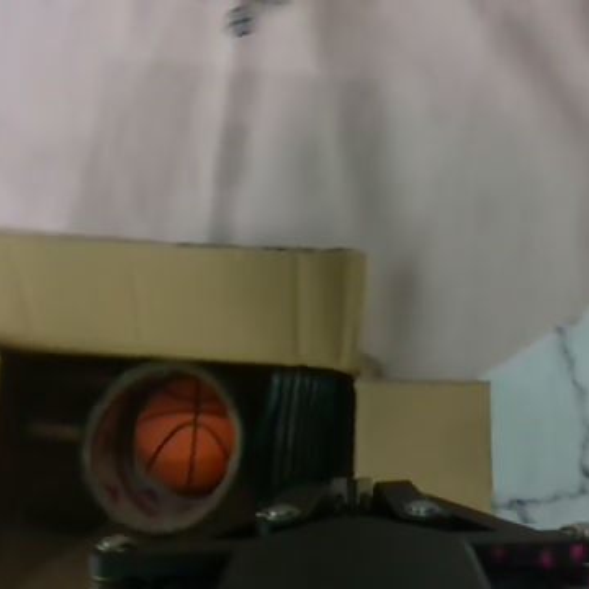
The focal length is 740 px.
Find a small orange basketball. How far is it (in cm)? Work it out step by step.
Position in the image: (184, 426)
Edge pixels: (168, 487), (201, 381)
Apparent size = sqrt((201 - 168)^2 + (487 - 381)^2) = 111 px
Actual size ≈ 5.9 cm
Depth = focal length * actual size / apparent size = 740 * 5.9 / 111 = 39.3 cm
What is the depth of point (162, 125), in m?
0.456
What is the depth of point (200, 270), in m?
0.284
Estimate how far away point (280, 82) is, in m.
0.454
